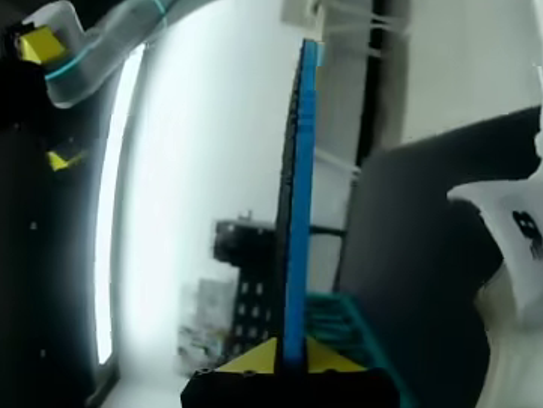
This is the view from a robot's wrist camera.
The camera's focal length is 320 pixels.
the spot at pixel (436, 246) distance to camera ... 15 inches
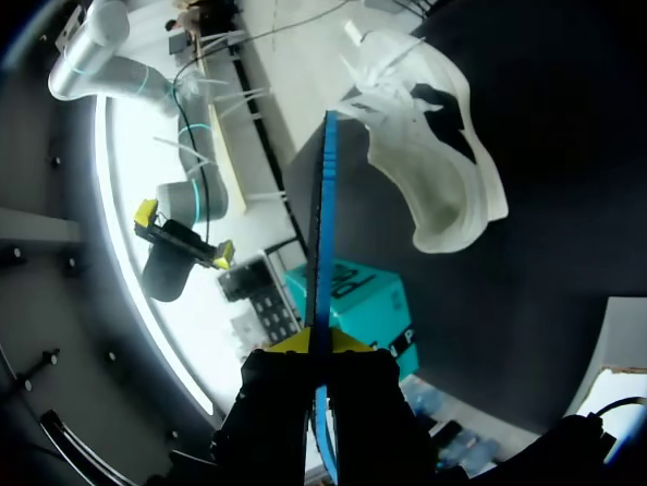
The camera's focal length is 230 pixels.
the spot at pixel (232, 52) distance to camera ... 107 inches
